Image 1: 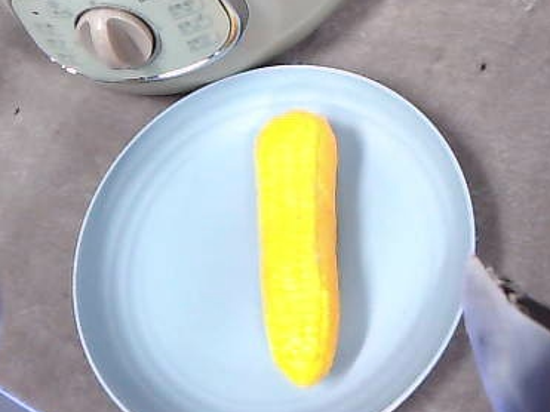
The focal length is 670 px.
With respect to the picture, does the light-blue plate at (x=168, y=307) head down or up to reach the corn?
Up.
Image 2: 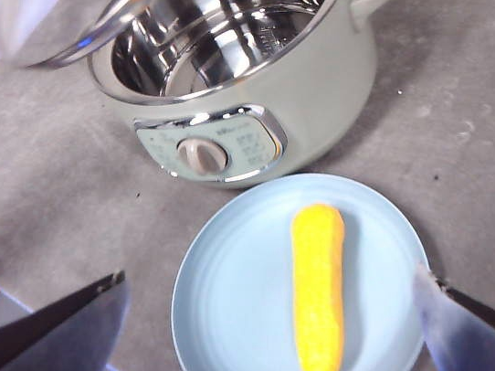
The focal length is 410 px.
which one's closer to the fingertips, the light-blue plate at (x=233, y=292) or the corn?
The corn.
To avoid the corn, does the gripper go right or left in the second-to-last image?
Left.
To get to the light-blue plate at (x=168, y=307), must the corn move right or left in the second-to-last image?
Left.
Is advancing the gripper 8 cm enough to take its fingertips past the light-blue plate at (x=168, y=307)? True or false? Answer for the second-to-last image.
False.
